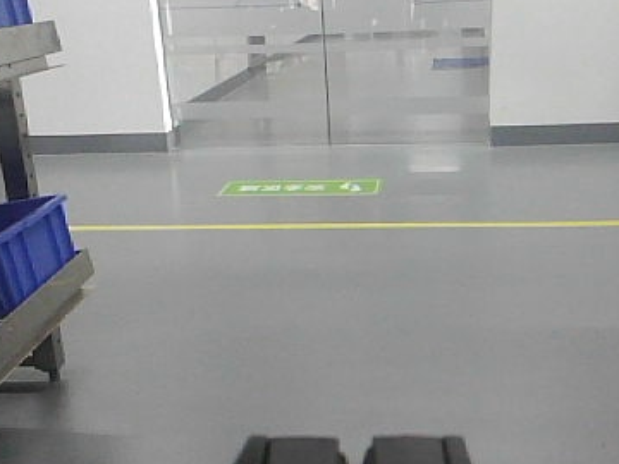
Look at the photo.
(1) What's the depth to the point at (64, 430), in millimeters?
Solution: 2041 mm.
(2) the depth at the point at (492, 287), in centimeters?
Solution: 274.9 cm.
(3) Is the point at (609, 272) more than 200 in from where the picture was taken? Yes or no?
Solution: No.
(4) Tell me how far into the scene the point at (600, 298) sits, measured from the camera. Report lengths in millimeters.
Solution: 2639 mm.
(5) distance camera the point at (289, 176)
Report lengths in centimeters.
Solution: 427.9 cm.
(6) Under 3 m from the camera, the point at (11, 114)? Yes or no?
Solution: Yes.
